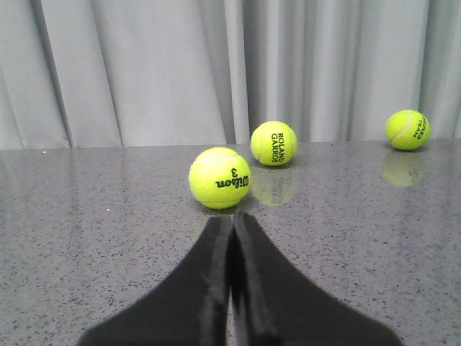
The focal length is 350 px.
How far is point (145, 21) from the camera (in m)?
0.598
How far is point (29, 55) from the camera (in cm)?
61.0
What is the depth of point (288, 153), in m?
0.512
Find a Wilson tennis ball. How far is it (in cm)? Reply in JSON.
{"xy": [220, 173], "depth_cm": 36.3}
